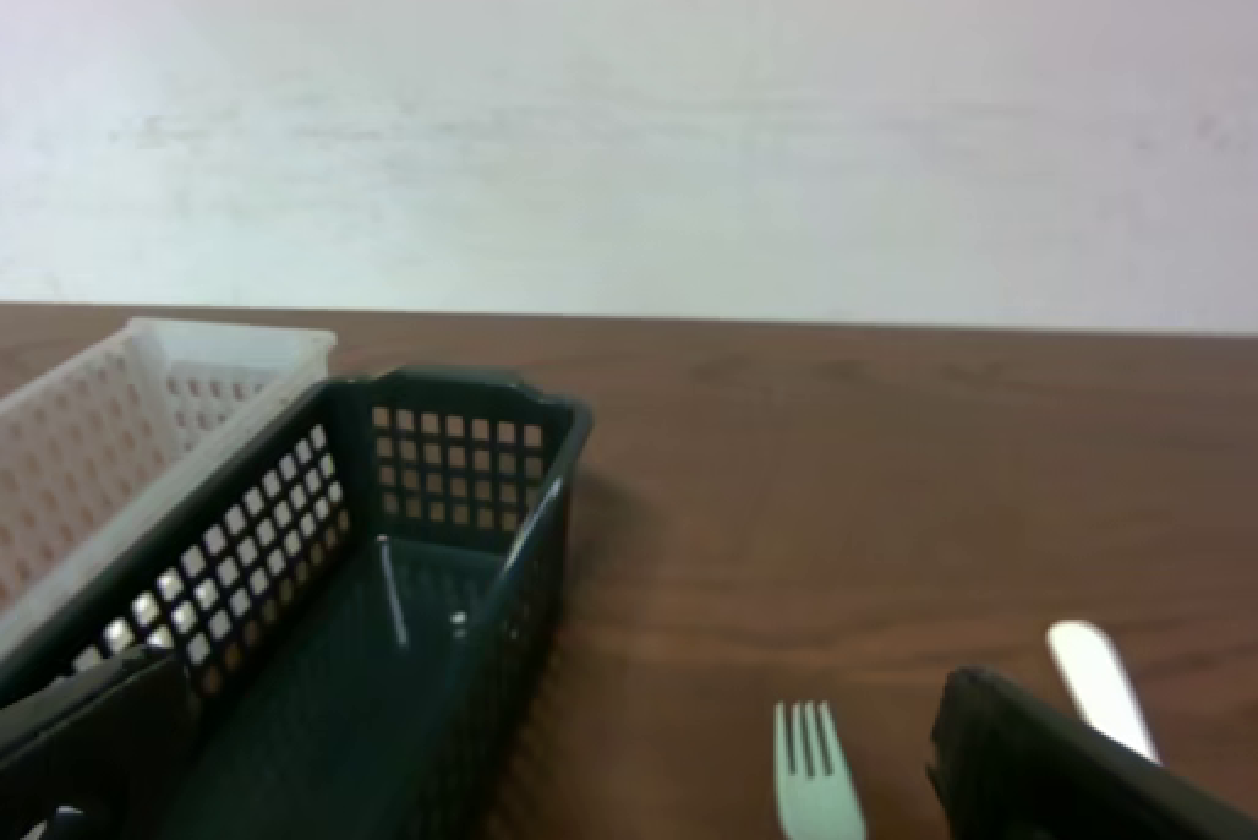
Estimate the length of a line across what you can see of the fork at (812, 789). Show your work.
Real size ≈ 2.6 cm
Opposite edges: (779, 800), (850, 778)
Apparent size = √((850 − 779)² + (800 − 778)²) = 74 px
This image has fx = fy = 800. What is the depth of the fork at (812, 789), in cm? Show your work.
Depth = focal length × real size / apparent size = 800 × 2.6 / 74 = 28.1 cm
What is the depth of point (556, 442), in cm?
32.7
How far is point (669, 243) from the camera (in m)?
0.56
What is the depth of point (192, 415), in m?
0.41
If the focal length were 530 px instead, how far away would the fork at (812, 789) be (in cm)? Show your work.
Depth = focal length × real size / apparent size = 530 × 2.6 / 74 = 18.6 cm
